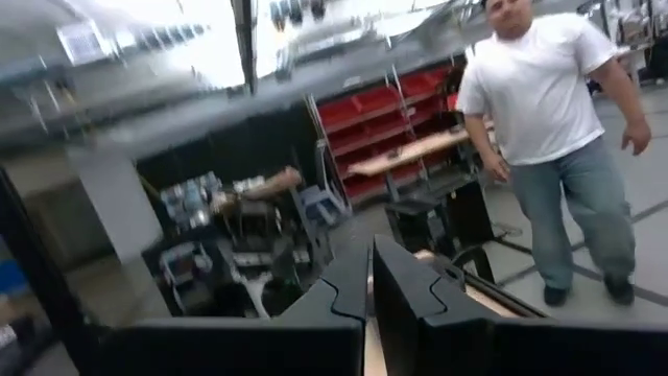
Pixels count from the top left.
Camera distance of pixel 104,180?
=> 4.23 m
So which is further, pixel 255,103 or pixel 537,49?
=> pixel 255,103
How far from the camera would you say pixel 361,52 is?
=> 4.62 m
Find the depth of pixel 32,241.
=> 0.56 m
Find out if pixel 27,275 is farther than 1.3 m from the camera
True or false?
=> false
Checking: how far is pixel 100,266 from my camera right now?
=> 4.42 m
